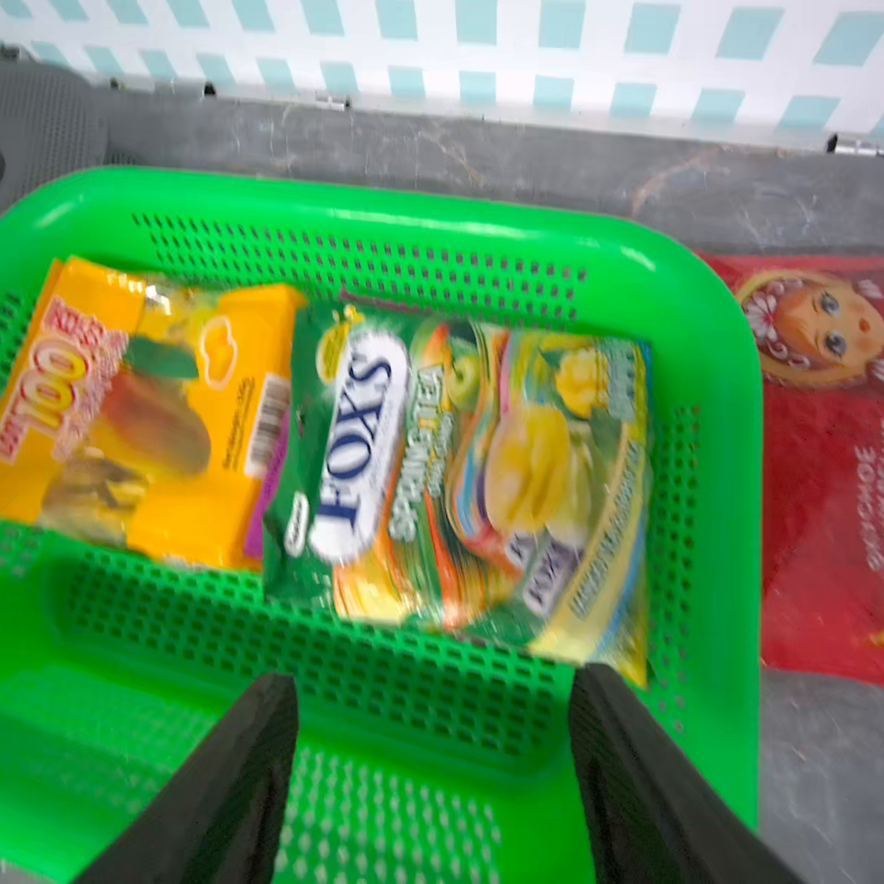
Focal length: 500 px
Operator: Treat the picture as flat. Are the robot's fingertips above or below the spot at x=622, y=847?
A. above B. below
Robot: A. above
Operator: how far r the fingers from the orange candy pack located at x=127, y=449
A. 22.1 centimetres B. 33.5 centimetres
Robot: A. 22.1 centimetres
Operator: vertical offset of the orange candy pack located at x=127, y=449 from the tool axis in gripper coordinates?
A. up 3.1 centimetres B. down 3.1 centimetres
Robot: B. down 3.1 centimetres
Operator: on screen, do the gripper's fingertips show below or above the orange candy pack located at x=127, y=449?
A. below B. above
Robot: A. below
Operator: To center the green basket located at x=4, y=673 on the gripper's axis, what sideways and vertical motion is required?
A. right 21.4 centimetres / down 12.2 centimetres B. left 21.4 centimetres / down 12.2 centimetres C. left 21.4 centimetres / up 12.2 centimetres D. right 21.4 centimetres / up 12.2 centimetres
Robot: B. left 21.4 centimetres / down 12.2 centimetres
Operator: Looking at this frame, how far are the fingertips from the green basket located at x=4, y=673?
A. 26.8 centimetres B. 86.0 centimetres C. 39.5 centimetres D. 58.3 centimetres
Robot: A. 26.8 centimetres
